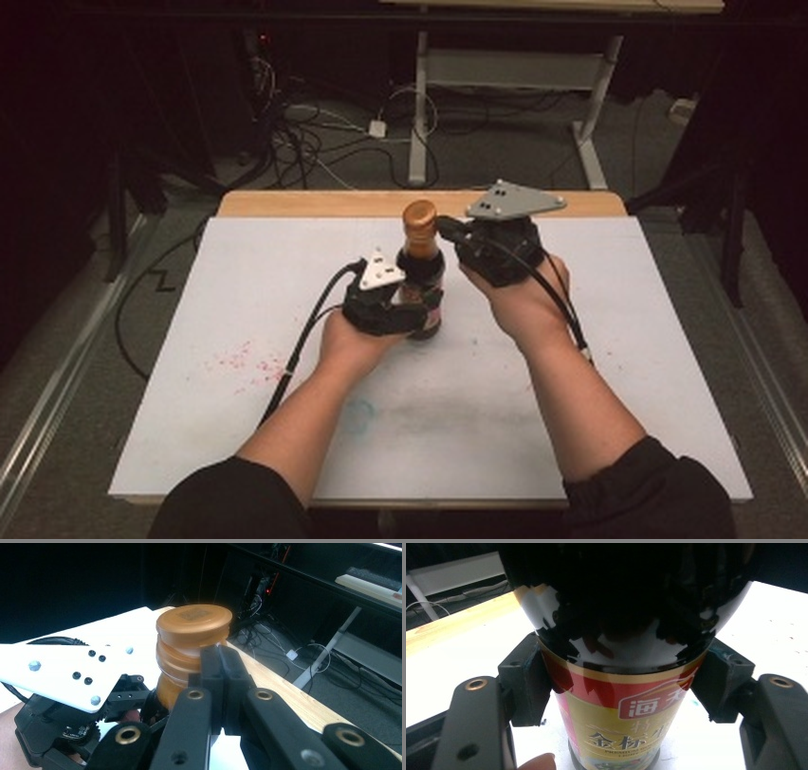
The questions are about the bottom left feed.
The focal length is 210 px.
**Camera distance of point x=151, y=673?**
399 millimetres

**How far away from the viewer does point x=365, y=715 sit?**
1352 millimetres

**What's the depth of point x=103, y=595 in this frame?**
1162 millimetres

